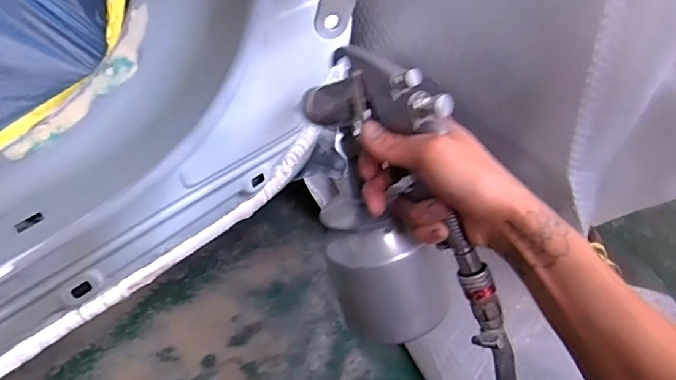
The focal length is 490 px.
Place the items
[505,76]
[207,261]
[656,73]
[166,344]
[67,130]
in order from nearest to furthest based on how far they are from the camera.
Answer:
[67,130] < [656,73] < [505,76] < [166,344] < [207,261]

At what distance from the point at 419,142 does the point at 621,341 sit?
0.575 feet

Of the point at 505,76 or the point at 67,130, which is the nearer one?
the point at 67,130

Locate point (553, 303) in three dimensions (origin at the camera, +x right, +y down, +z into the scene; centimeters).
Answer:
(14.4, 7.6, 32.7)

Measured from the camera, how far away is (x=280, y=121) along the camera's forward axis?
471 mm

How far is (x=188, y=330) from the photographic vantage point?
741 mm

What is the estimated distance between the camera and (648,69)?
45.5cm

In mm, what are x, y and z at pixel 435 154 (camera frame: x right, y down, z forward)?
(64, -23, 319)

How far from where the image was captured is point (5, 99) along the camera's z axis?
0.384 meters

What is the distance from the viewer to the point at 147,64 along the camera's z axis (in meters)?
0.416

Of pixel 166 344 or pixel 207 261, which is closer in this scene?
pixel 166 344

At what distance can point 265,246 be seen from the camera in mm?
877

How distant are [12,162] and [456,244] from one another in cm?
34.9

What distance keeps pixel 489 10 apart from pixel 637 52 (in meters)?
0.165

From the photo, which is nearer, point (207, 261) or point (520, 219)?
point (520, 219)

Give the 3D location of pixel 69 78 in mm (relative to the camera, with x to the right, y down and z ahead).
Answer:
(-222, -92, 402)

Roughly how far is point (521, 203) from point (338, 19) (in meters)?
0.182

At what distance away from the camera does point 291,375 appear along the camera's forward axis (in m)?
0.688

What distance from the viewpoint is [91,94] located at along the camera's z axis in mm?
402

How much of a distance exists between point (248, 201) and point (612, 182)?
410 millimetres

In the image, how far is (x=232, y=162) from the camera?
44.8 cm

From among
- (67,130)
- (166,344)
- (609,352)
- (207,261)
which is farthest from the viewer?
(207,261)

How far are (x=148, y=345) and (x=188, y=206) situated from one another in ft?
1.227
